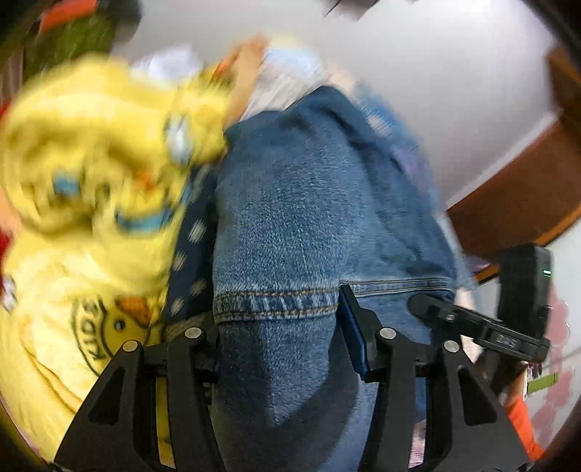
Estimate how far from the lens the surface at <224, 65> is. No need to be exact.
About 10 in from the camera.
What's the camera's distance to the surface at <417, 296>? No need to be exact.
It's 6 in away.
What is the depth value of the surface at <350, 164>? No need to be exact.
About 5 in.
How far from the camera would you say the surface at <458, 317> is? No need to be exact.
I'd say 5 in.
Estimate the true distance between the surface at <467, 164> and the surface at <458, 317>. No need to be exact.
Somewhere around 87 in.
